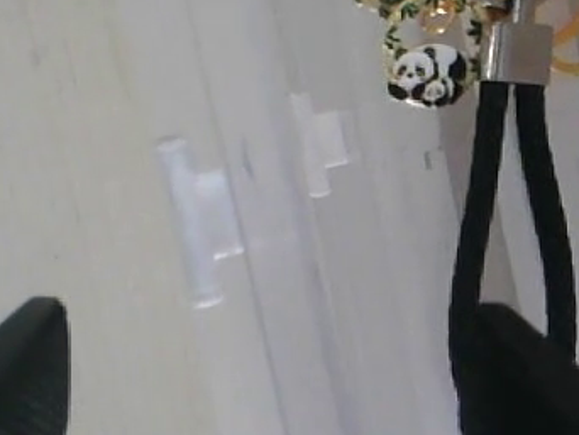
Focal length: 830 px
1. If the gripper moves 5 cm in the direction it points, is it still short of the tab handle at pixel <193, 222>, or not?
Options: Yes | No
Yes
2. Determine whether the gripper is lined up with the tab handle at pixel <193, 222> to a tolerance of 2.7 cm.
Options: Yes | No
No
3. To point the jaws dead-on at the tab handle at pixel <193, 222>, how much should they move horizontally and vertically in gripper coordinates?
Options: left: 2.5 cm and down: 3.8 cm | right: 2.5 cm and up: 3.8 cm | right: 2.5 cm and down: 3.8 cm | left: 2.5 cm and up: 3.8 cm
left: 2.5 cm and down: 3.8 cm
